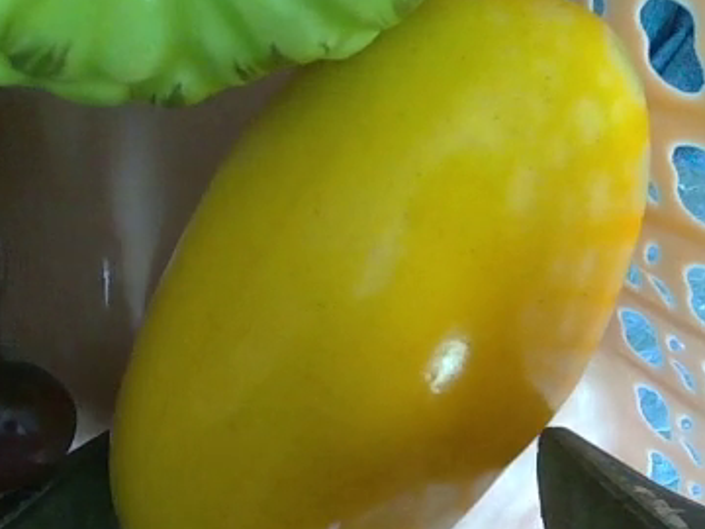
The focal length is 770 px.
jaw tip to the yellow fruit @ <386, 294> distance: 6.5 cm.
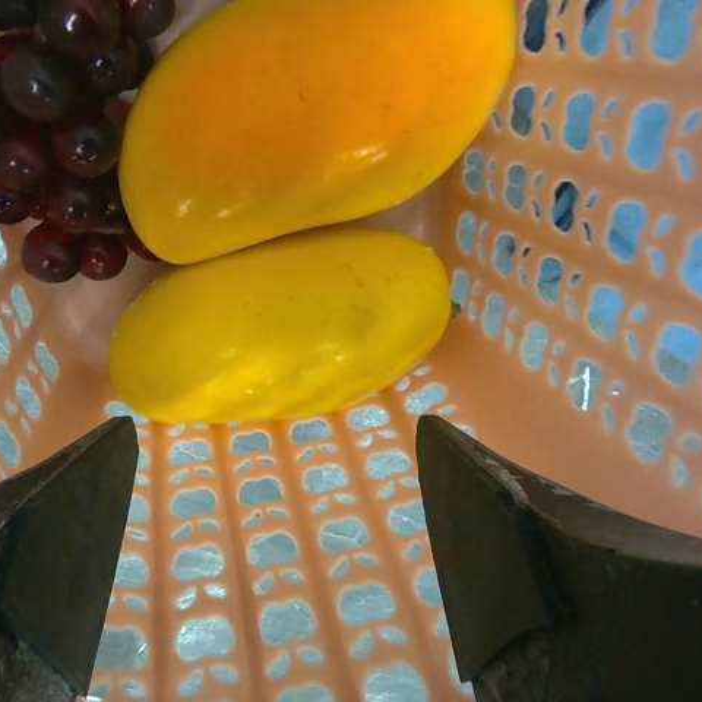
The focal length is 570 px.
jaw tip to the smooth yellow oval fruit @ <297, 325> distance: 3.5 cm.
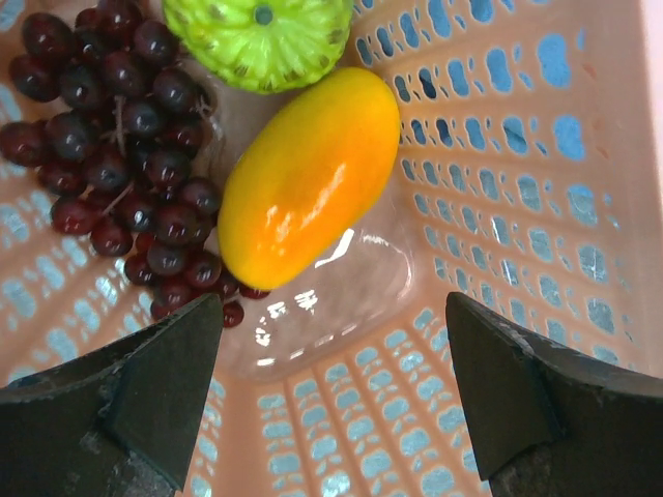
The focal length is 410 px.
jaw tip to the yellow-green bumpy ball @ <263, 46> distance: 10.0 cm.
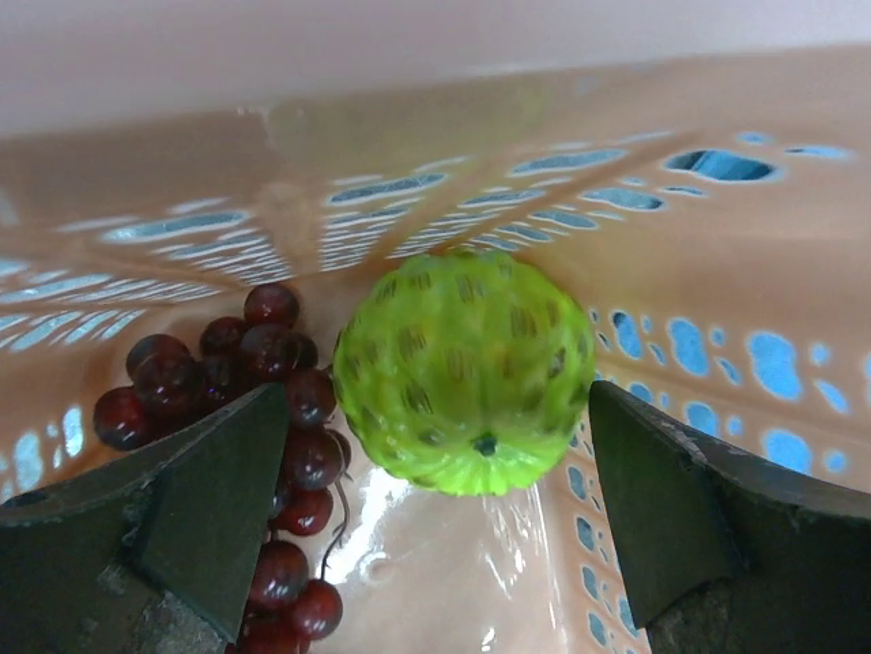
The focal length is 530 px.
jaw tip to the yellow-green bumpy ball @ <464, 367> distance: 2.7 cm.
